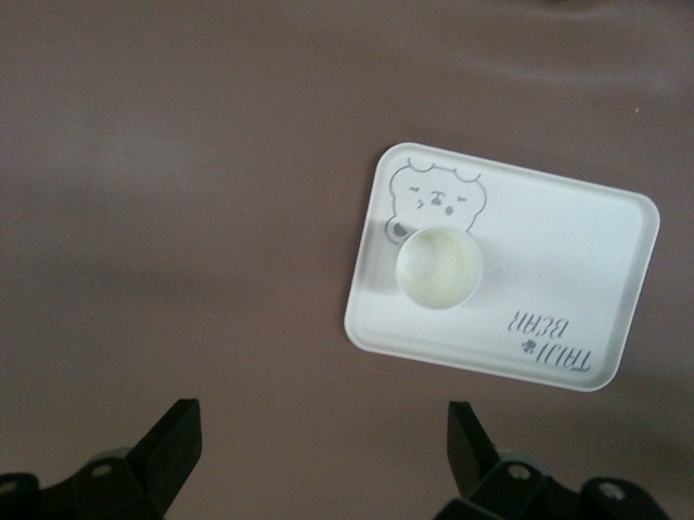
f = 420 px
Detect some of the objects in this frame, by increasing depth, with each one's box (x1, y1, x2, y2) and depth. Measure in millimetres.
white cup: [396, 226, 483, 309]; 447 mm
white rectangular tray: [345, 143, 659, 391]; 452 mm

